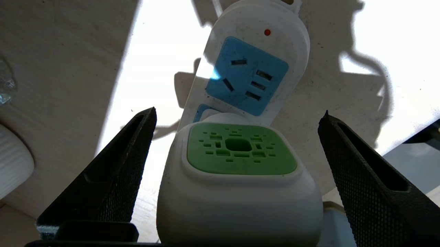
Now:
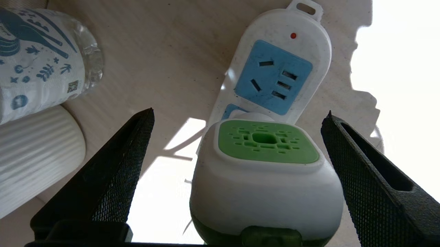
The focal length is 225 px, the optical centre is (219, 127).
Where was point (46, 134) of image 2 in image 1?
out of view
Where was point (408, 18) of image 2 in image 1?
out of view
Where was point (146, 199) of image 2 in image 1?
hidden
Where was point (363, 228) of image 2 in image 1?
on the gripper
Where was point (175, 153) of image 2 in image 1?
hidden
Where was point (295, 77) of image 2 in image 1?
moved
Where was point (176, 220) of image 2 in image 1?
hidden
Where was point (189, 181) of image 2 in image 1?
hidden
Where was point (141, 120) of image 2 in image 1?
on the gripper
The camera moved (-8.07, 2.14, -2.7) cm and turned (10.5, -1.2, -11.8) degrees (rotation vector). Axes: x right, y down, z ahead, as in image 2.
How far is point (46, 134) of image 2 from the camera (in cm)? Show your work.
In image 1: out of view, so can't triangulate
Depth by eye: about 19.9 cm
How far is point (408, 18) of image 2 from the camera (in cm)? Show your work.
In image 1: out of view, so can't triangulate
Depth by eye: about 12.4 cm
